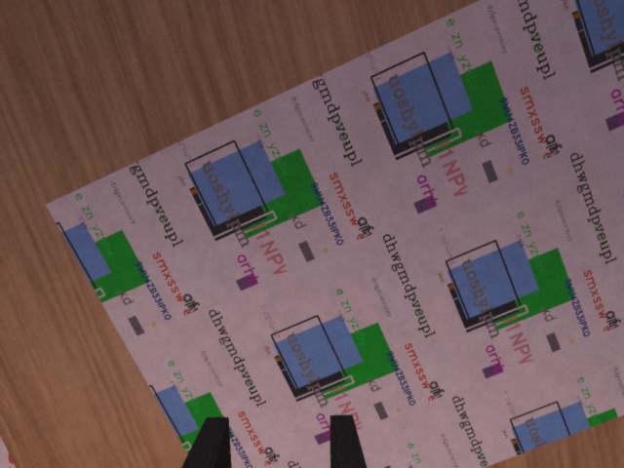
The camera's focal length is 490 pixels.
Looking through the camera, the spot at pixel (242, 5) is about 20 cm away.
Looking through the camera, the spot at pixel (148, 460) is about 25 cm away.
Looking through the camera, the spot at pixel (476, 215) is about 22 cm away.
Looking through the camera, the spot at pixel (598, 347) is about 23 cm away.
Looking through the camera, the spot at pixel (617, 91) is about 21 cm away.
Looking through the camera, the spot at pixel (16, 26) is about 21 cm away.
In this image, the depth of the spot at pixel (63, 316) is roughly 23 cm.
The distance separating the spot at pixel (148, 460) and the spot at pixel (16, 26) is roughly 21 cm.
